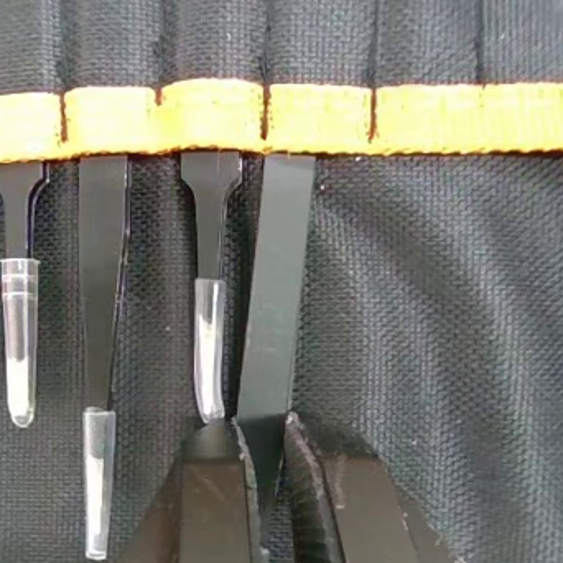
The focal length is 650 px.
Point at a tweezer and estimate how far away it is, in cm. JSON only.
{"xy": [102, 175], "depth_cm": 10.2}
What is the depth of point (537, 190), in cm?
10.3
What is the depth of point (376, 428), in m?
0.106
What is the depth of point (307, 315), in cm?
10.5
